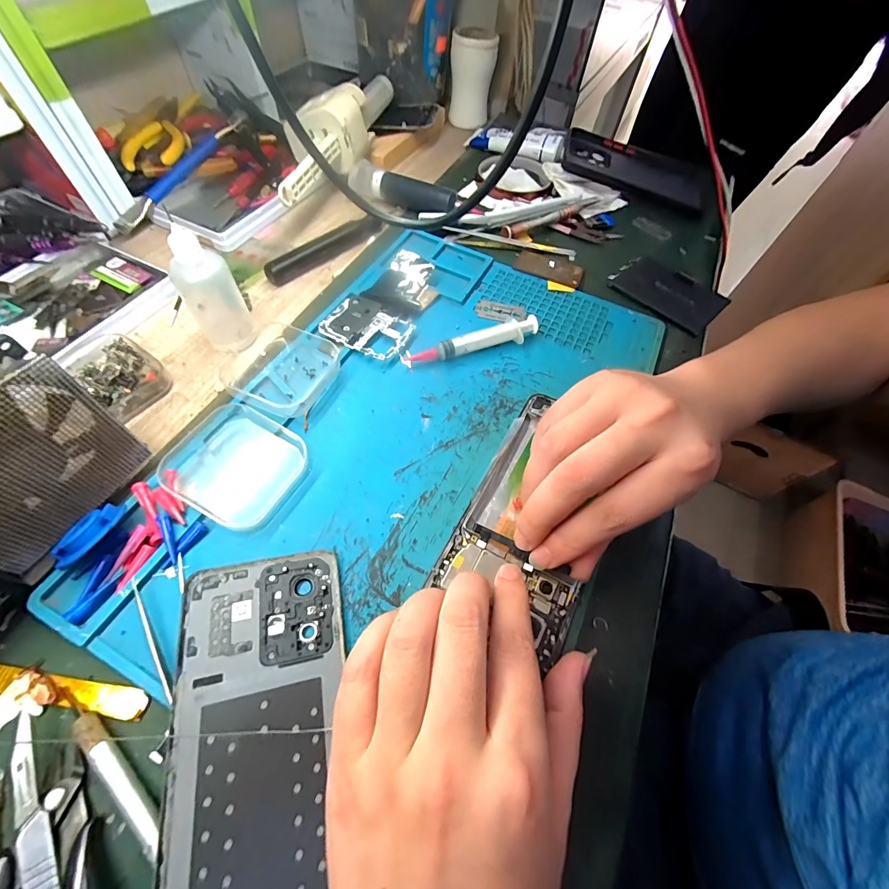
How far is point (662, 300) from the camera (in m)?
0.34
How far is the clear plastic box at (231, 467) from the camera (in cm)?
22.9
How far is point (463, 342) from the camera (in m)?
0.28
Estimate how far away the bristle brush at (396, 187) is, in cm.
38.4
